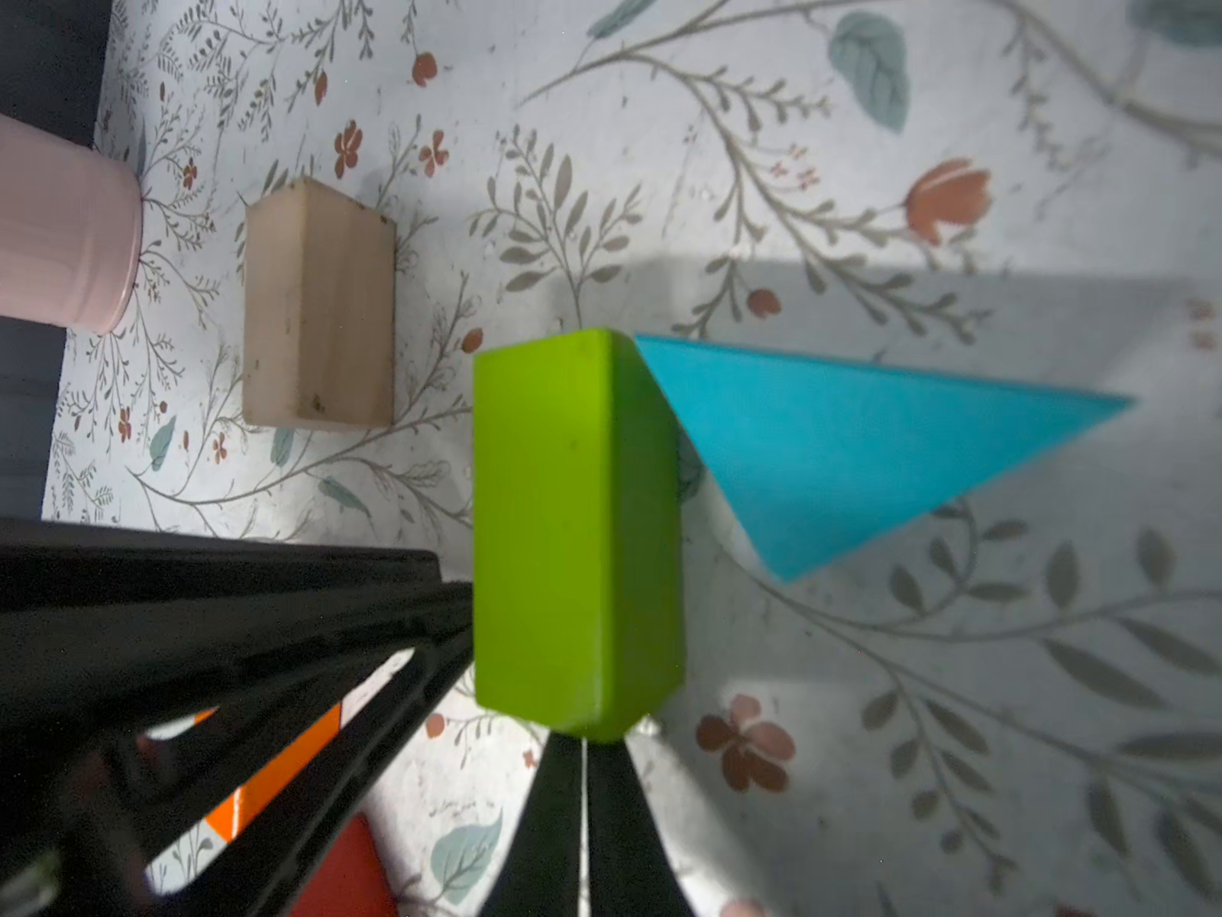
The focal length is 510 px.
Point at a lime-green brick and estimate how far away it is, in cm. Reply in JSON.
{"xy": [578, 584], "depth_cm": 8.3}
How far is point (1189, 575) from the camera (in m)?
0.067
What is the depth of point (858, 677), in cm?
8.7
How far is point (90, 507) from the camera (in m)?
0.291
